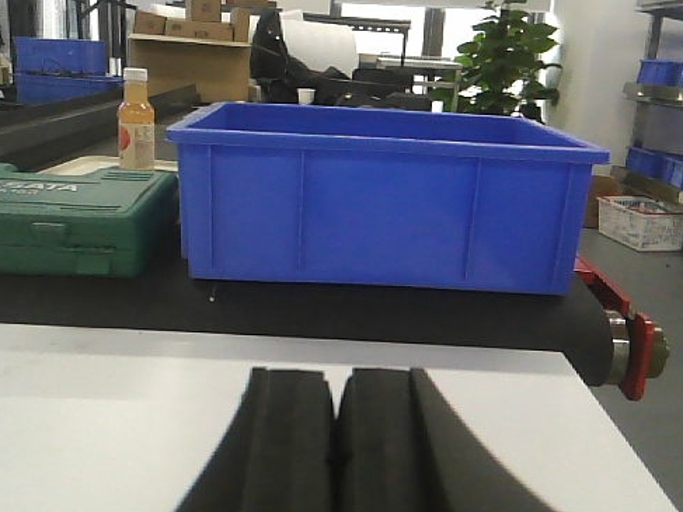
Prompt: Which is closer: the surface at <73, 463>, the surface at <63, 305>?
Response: The surface at <73, 463>

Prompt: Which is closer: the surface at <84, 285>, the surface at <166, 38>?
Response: The surface at <84, 285>

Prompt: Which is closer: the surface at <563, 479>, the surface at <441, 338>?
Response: The surface at <563, 479>

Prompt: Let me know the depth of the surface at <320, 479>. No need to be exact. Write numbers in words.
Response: Nine centimetres

